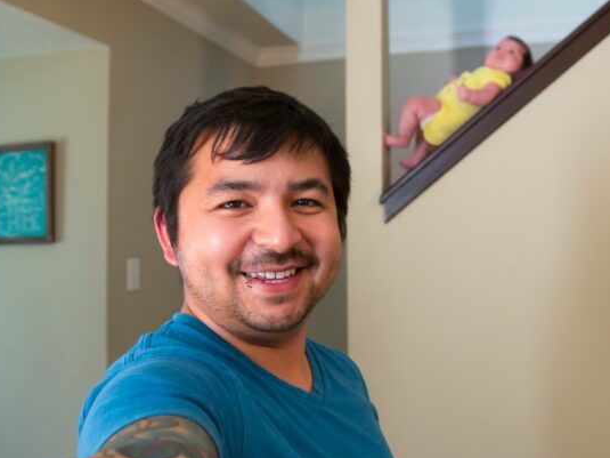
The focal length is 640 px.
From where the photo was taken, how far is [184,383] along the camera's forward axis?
603 mm

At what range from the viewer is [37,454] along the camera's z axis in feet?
8.01

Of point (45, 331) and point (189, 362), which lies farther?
point (45, 331)

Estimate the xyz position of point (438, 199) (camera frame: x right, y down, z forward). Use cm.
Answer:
(43, -10, 206)

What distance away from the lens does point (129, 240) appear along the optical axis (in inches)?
99.2

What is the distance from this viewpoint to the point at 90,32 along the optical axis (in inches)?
89.9

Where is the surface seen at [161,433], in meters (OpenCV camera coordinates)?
(-0.11, 0.16, 0.51)

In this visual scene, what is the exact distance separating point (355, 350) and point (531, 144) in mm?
874

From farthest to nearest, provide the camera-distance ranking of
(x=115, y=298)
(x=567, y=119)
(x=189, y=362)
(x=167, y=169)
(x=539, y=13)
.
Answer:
1. (x=539, y=13)
2. (x=115, y=298)
3. (x=567, y=119)
4. (x=167, y=169)
5. (x=189, y=362)

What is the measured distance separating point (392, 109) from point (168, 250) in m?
2.88

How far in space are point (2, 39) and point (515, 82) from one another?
1.77 meters

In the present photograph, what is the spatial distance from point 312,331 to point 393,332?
149cm

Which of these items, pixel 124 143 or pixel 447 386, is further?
pixel 124 143

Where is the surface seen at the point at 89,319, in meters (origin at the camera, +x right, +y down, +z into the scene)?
(-0.80, 0.33, 2.38)

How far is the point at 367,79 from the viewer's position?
2164mm

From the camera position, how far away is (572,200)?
195 centimetres

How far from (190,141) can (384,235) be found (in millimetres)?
1384

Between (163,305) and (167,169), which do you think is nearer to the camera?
(167,169)

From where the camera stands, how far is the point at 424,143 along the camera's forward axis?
2168 mm

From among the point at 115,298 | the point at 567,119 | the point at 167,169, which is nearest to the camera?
the point at 167,169

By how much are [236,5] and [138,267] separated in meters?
1.28

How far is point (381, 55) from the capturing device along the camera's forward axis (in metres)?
2.17

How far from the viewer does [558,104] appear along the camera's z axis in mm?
1961
